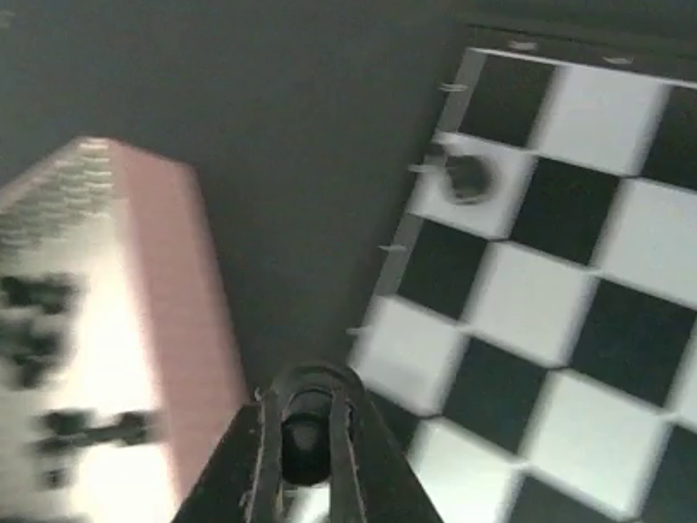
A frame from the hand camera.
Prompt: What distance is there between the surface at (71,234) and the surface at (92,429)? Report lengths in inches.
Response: Roughly 4.3 in in a straight line.

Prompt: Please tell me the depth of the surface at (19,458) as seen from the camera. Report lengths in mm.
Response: The surface at (19,458) sits about 352 mm away.

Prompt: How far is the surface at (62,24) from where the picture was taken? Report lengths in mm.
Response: 403 mm from the camera.

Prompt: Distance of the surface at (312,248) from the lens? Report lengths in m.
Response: That's 0.286 m.

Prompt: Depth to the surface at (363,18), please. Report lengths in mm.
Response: Roughly 291 mm from the viewpoint.

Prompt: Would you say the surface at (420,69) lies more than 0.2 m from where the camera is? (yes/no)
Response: Yes.

